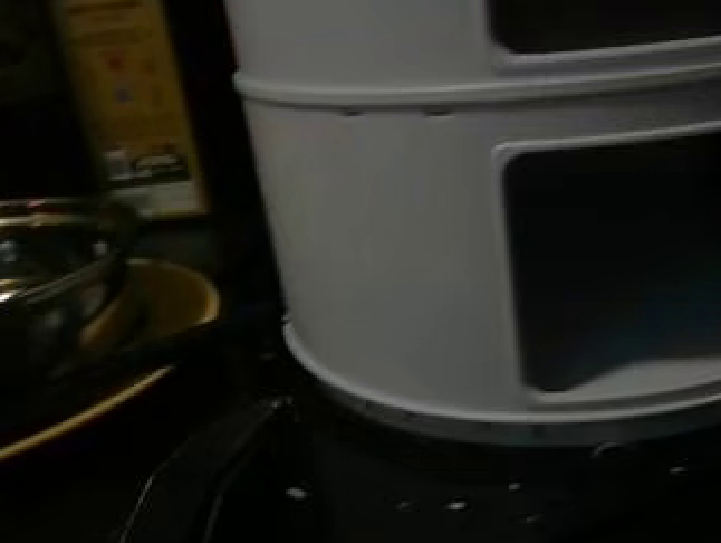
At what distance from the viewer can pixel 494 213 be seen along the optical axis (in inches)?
9.91

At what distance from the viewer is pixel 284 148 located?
11.93 inches

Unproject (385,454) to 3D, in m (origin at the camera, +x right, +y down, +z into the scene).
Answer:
(0.008, 0.060, 0.295)

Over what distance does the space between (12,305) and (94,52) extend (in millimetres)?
297

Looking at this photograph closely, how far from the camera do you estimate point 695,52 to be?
0.233 meters

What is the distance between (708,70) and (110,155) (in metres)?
0.444

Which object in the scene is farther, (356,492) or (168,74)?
(168,74)

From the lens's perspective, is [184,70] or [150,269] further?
[184,70]

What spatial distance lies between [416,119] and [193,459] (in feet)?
0.581

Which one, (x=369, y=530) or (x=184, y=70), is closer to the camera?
(x=369, y=530)

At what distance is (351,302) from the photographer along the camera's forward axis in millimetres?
299

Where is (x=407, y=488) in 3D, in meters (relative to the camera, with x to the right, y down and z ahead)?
(0.014, 0.066, 0.275)

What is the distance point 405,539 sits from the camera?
9.86 inches

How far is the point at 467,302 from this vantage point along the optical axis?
267 mm

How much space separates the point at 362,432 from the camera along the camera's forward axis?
31.0 centimetres

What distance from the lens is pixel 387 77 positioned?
10.02 inches

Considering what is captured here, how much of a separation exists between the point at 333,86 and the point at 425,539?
0.435 feet
